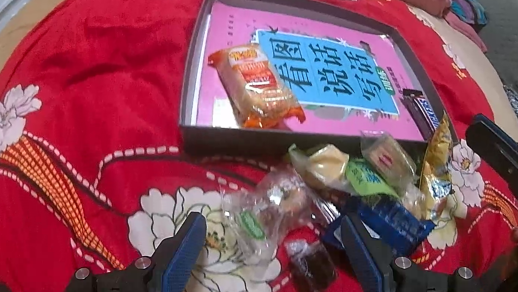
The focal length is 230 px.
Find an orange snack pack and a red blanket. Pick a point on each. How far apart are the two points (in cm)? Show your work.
Orange snack pack: at (262, 101), depth ≈ 16.9 cm
Red blanket: at (88, 176), depth ≈ 12.7 cm
Offset in the image plane ≈ 13.9 cm
Depth offset = 16.9 - 12.7 = 4.2 cm
Straight-line distance = √(offset in the image plane² + depth offset²) = √(13.9² + 4.2²) = 14.5 cm
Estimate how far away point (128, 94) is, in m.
0.171
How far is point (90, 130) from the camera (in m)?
0.141
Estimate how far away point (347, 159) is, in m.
0.163
